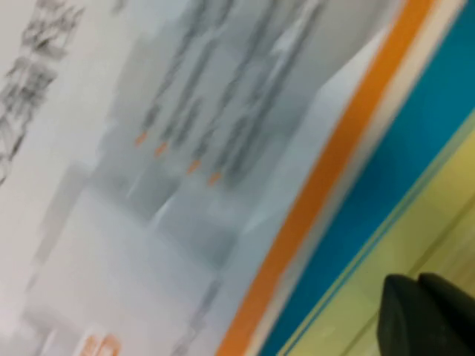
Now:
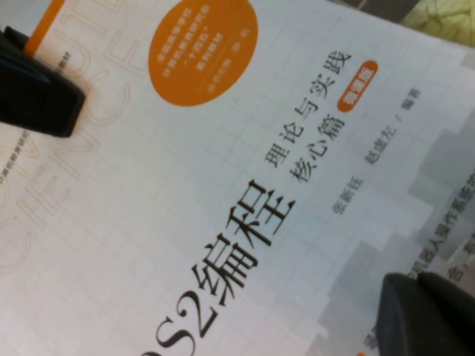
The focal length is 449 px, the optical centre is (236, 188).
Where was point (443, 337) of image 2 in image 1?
on the gripper
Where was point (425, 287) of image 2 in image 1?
on the gripper
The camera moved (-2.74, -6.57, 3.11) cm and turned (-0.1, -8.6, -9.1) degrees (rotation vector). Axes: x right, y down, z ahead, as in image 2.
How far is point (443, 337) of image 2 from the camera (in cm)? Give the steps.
In image 1: it moves with the camera, so can't triangulate
Depth by eye ≈ 8.4 cm
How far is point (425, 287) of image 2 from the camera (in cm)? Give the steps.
In image 1: it moves with the camera, so can't triangulate
Depth by eye ≈ 10.6 cm
